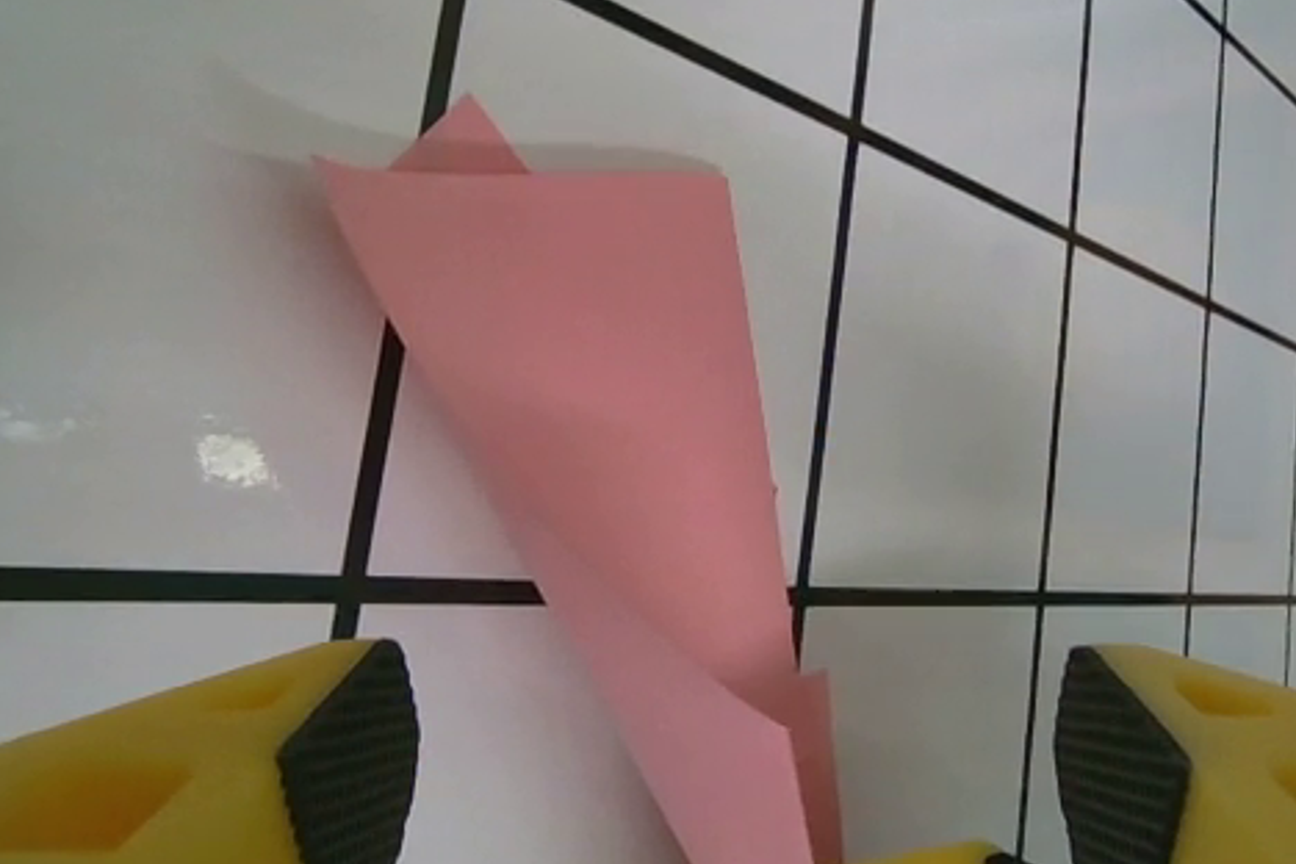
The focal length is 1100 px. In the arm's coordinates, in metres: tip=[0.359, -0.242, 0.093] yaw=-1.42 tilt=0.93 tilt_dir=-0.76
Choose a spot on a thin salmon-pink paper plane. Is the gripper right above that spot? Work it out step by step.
Thin salmon-pink paper plane: at (569, 314)
Where the gripper would land: (294, 565)
Offset right in the picture ~ 0.046 m
Offset up in the picture ~ 0.037 m
Picture right, in the arm's axes = (cos(yaw), sin(yaw)) = (cos(-1.42), sin(-1.42)) = (0.150, -0.989)
Picture up, in the arm's axes = (-sin(yaw), cos(yaw)) = (0.989, 0.150)
Move = offset right * picture right + offset up * picture up = 0.046 * (0.150, -0.989) + 0.037 * (0.989, 0.150) = (0.043, -0.040) m
New position = tip + move = (0.359, -0.242) + (0.043, -0.040) = (0.402, -0.282) m
Distance to move = sqrt(0.043**2 + (-0.040)**2) = 0.059 m
Lined up (within 0.02 m)? 0.059 >= 0.02, so no
